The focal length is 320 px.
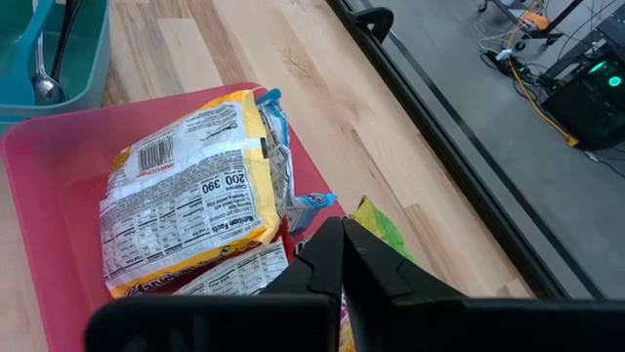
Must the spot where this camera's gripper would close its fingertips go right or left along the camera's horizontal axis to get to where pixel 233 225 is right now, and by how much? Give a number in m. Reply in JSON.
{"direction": "left", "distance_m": 0.057}

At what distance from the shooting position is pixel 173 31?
382mm

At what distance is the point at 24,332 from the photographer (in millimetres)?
203

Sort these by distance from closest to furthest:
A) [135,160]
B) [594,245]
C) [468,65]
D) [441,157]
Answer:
[135,160] < [441,157] < [594,245] < [468,65]

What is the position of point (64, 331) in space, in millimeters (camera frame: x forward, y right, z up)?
(190, -148, -92)

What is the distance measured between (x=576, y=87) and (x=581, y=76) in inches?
2.92

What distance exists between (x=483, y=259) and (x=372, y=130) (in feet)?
0.637

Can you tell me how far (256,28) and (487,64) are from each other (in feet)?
8.809

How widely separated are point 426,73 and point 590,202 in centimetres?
132.4

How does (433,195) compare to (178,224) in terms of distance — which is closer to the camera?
(178,224)

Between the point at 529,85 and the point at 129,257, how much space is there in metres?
3.110

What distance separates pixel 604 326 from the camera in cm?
3.6

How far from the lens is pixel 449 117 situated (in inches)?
79.30

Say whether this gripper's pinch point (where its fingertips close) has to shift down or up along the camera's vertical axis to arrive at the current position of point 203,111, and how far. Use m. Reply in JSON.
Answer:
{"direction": "up", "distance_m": 0.064}

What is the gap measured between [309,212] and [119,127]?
0.527 feet

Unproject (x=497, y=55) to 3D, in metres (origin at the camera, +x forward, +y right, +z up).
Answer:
(2.573, 1.510, 0.994)

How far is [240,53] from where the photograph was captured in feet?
1.310

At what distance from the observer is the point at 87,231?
243 millimetres

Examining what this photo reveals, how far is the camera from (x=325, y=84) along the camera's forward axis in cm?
41.8

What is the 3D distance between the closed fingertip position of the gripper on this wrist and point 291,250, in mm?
99

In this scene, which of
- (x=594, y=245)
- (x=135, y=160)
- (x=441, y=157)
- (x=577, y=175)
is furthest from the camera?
(x=577, y=175)

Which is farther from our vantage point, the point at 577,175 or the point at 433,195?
the point at 577,175

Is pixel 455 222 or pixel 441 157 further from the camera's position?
pixel 441 157

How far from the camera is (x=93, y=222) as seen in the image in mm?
247

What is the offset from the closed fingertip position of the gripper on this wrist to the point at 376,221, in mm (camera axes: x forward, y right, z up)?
(103, 32, -11)

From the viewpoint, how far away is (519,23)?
2.795 metres

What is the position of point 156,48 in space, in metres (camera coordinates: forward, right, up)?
(0.361, -0.177, 0.147)
